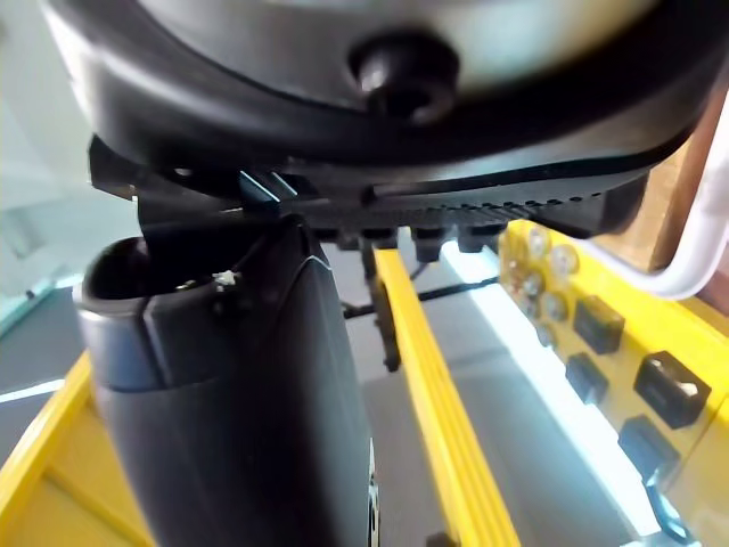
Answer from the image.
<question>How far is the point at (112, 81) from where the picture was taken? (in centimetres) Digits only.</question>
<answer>5.2</answer>
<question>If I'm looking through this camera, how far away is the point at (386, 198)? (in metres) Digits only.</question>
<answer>0.074</answer>
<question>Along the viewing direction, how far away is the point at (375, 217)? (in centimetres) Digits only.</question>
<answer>8.5</answer>
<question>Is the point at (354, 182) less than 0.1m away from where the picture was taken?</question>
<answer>Yes.</answer>
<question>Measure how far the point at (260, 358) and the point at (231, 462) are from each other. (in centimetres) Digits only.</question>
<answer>1.9</answer>
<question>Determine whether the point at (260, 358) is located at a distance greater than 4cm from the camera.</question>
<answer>Yes.</answer>
